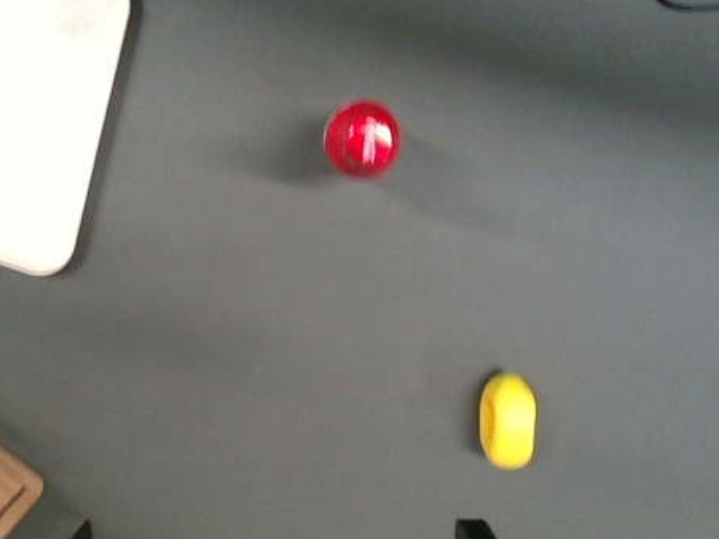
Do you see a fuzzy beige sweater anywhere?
no
For the lemon, is its width over 7 centimetres?
no
